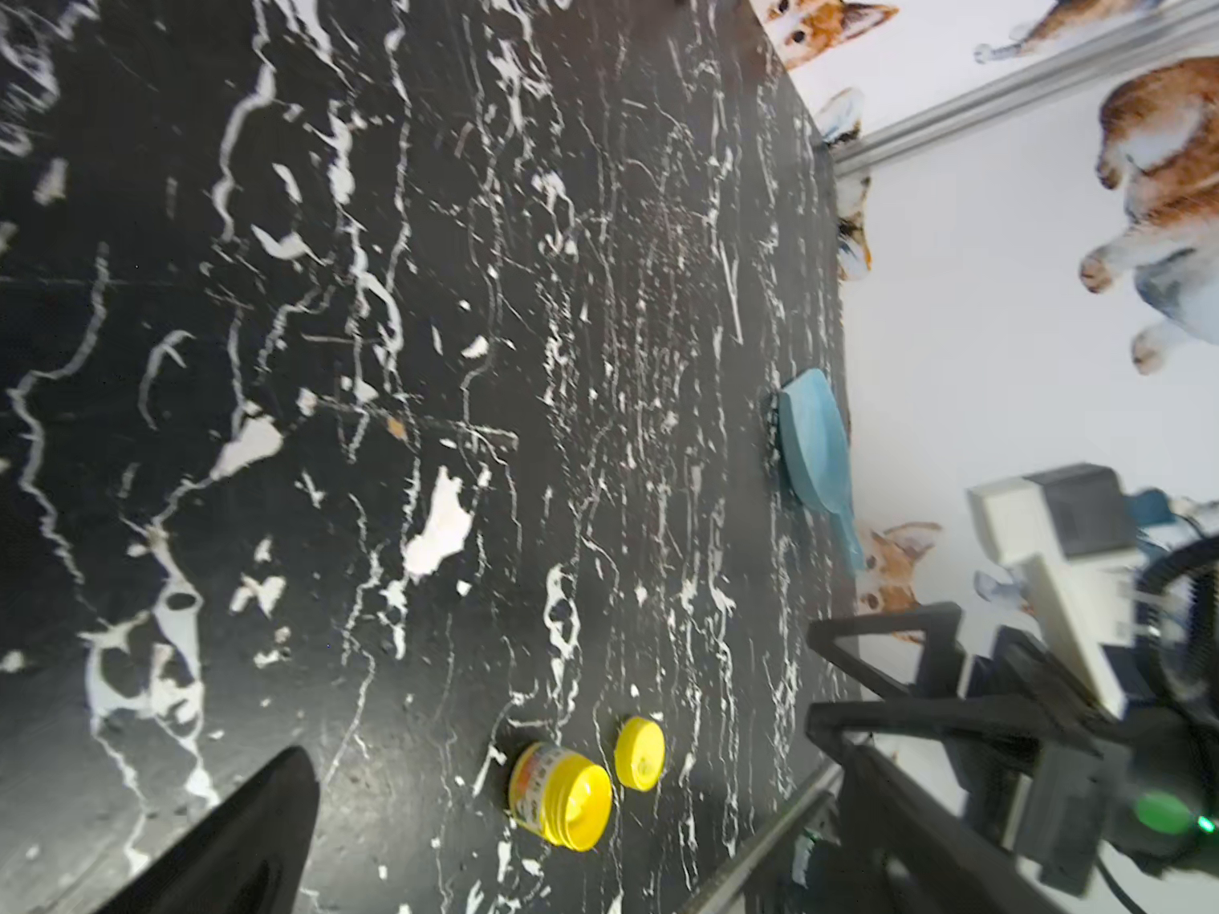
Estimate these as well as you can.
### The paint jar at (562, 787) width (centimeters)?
4.4 cm

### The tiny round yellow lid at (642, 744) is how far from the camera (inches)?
11.3 in

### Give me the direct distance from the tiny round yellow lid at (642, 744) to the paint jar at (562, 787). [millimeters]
84 mm

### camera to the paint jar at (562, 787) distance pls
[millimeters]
216 mm

